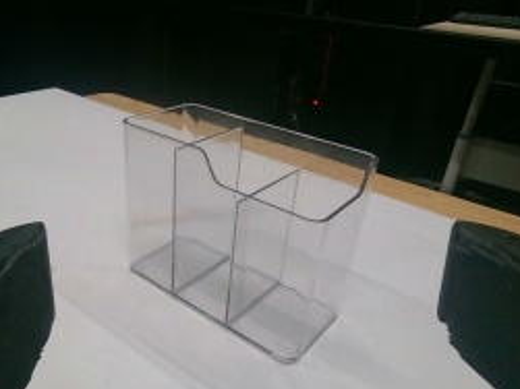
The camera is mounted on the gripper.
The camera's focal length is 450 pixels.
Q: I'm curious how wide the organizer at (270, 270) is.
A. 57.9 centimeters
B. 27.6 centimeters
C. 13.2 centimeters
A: C
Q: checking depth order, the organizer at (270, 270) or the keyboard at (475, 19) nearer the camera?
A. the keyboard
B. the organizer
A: B
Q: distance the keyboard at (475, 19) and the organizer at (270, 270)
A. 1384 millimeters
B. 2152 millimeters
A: A
